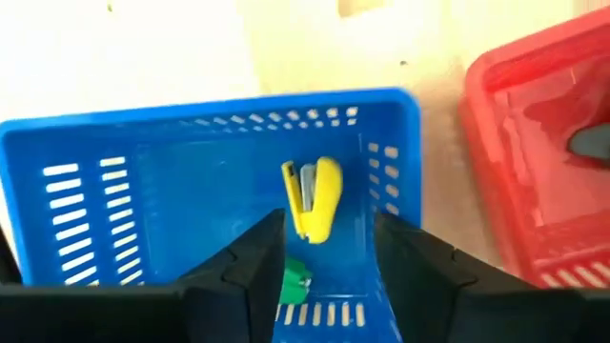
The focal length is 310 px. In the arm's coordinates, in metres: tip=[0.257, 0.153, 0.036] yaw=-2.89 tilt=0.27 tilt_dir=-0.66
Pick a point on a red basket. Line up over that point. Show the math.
Red basket: pixel (537, 96)
Where the gripper would land: (338, 203)
Offset right in the image: about 0.085 m
Offset up in the image: about 0.047 m
Image right, in the arm's axes = (cos(yaw), sin(yaw)) = (cos(-2.89), sin(-2.89)) = (-0.969, -0.249)
Image up, in the arm's axes = (-sin(yaw), cos(yaw)) = (0.249, -0.969)
Move = offset right * image right + offset up * image up = 0.085 * (-0.969, -0.249) + 0.047 * (0.249, -0.969) = (-0.071, -0.067) m
New position = tip + move = (0.257, 0.153) + (-0.071, -0.067) = (0.186, 0.086) m
Distance to move = sqrt((-0.071)^2 + (-0.067)^2) = 0.098 m
Lined up already (within 0.02 m)? 0.098 >= 0.02, so no
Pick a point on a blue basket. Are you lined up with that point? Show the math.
Blue basket: pixel (140, 185)
Where the gripper would land: (338, 203)
Offset right in the image: about -0.109 m
Offset up in the image: about 0.001 m
Image right, in the arm's axes = (cos(yaw), sin(yaw)) = (cos(-2.89), sin(-2.89)) = (-0.969, -0.249)
Image up, in the arm's axes = (-sin(yaw), cos(yaw)) = (0.249, -0.969)
Move = offset right * image right + offset up * image up = -0.109 * (-0.969, -0.249) + 0.001 * (0.249, -0.969) = (0.106, 0.026) m
New position = tip + move = (0.257, 0.153) + (0.106, 0.026) = (0.363, 0.179) m
Distance to move = sqrt(0.106^2 + 0.026^2) = 0.109 m
Lined up (within 0.02 m)? 0.109 >= 0.02, so no
